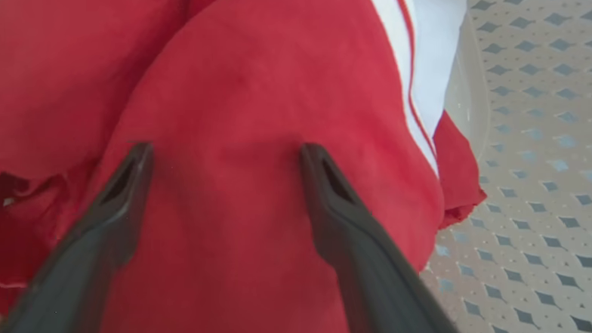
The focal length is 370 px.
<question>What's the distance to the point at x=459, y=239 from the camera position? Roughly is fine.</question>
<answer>20 centimeters</answer>
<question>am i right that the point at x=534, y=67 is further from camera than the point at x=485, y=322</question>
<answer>yes</answer>
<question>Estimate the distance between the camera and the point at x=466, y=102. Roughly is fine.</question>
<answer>24 centimeters</answer>
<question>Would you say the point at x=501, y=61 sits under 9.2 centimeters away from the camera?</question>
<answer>no</answer>
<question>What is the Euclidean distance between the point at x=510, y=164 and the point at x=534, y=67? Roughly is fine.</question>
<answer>5 centimeters</answer>
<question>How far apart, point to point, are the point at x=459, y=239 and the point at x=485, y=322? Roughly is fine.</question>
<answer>4 centimeters</answer>
